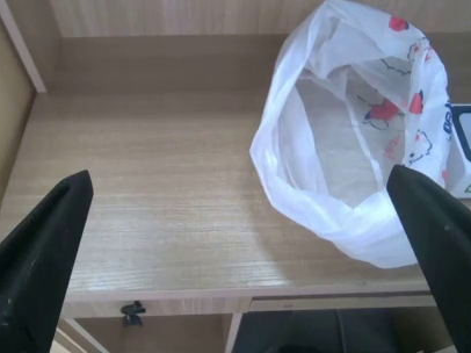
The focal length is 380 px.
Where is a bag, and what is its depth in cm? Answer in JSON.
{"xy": [356, 114], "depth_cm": 57.4}
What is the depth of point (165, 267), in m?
0.44
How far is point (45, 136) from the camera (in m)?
0.55
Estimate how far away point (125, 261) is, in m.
0.44
